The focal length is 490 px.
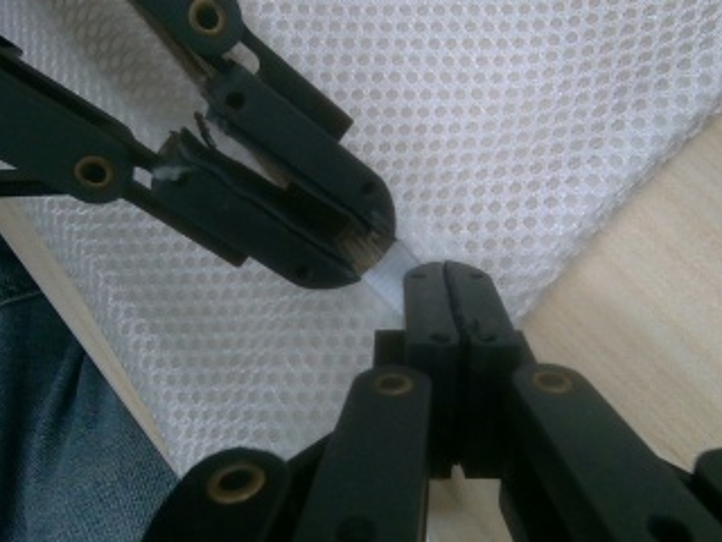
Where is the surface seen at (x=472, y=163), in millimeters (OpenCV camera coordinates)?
(26, -25, 112)

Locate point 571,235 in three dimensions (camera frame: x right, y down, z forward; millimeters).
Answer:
(46, -8, 104)

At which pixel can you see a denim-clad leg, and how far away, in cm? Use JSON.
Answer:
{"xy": [12, 396], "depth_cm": 20.4}

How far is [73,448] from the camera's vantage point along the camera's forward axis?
7.09 inches

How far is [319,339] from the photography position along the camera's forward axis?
0.373 ft

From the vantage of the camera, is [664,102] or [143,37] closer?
[664,102]

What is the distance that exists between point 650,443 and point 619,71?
83 mm

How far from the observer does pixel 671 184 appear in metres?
0.103

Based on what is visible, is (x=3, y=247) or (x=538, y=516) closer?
(x=538, y=516)

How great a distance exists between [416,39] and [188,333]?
3.56 inches

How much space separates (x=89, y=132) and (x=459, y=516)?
0.329ft

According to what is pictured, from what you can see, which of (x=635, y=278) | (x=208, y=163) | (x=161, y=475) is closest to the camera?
(x=208, y=163)

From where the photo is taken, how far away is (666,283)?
0.103 m

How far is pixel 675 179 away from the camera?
103 mm

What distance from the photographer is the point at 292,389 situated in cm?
10.7

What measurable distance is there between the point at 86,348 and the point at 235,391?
5.2 cm

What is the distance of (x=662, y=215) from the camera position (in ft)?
0.339

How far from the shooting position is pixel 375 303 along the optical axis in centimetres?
10.9
